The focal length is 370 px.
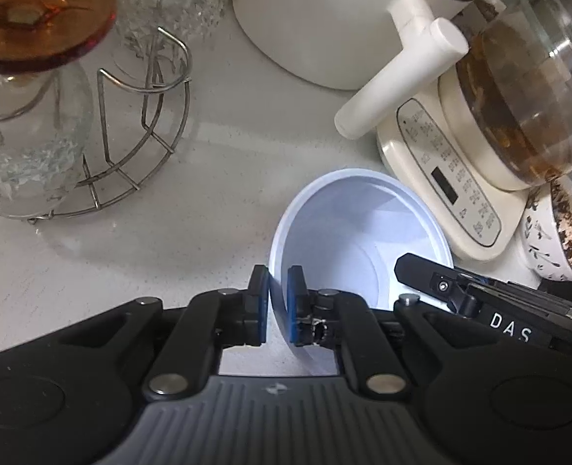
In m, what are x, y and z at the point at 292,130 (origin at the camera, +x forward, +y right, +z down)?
(0.260, 0.005, -0.073)

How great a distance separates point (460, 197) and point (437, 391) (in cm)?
24.3

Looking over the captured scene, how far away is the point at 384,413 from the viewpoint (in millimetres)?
56

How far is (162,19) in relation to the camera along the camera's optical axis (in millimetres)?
149

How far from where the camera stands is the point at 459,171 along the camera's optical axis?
0.277 m

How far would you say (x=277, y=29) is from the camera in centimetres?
23.8

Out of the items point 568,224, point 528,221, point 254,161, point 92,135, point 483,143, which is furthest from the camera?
point 568,224

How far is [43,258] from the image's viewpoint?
17.1 centimetres

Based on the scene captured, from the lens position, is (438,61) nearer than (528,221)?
Yes

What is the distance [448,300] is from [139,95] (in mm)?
217

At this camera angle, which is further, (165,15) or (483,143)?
(483,143)

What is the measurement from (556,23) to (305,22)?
18.6 cm

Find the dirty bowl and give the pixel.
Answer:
(560, 229)

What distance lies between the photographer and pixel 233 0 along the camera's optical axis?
0.837 ft

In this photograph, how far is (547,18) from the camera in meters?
0.183

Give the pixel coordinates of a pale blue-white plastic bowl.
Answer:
[358, 244]

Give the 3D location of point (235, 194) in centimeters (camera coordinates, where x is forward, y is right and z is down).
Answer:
(22.9, -3.2, -2.4)

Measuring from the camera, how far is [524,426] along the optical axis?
46 mm

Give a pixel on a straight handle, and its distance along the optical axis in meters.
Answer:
[404,78], 0.191 meters

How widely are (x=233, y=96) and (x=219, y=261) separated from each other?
4.58 inches
